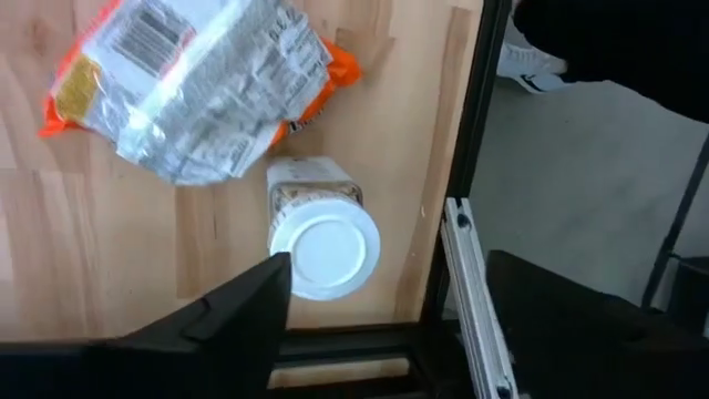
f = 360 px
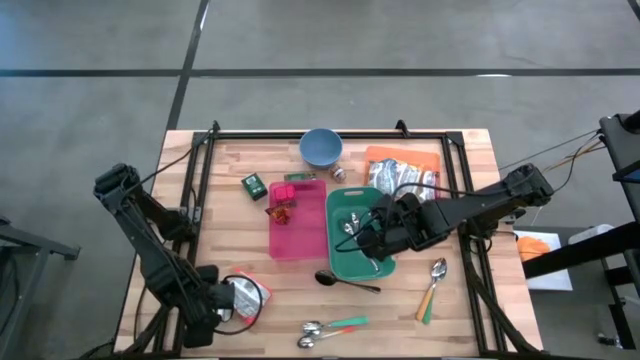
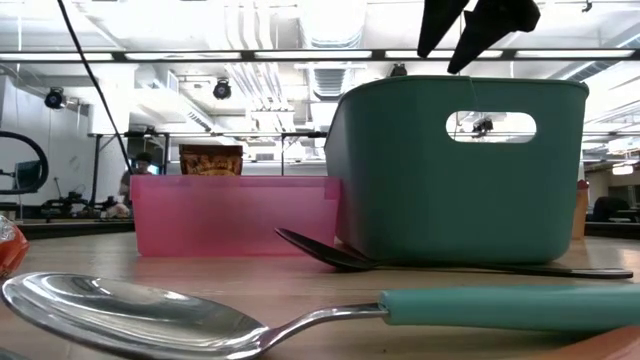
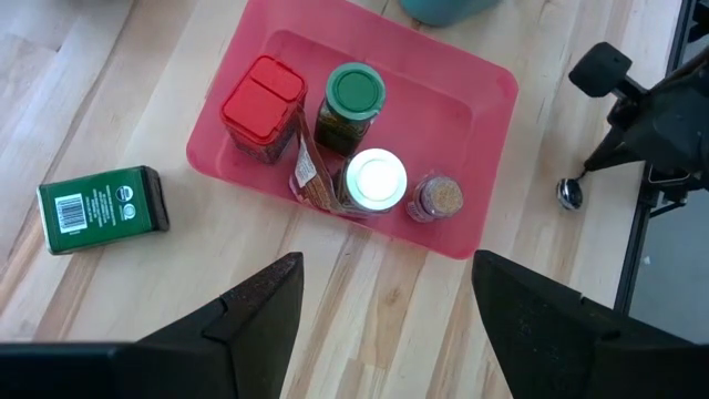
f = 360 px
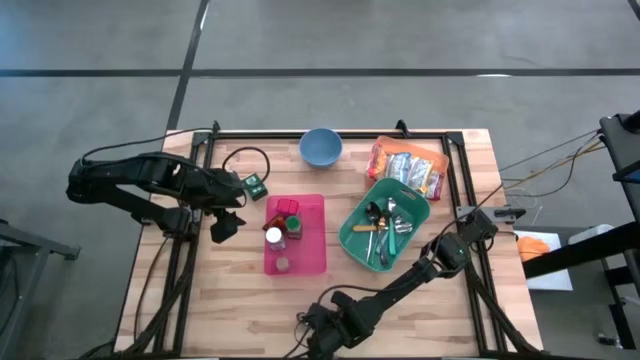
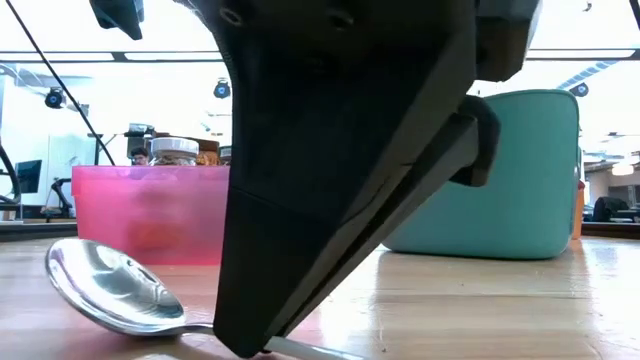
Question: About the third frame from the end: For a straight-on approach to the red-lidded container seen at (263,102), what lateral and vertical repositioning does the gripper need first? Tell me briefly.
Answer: Needs 3 inches left and 1 inch up to point at the red-lidded container seen at (263,102).

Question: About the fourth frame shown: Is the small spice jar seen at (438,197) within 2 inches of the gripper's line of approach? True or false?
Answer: False.

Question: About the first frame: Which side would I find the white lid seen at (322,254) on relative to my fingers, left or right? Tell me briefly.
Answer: I'm going with left.

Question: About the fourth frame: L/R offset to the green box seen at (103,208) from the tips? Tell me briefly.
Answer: Approximately 9 inches left.

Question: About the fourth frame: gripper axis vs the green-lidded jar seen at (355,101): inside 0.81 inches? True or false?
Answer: False.

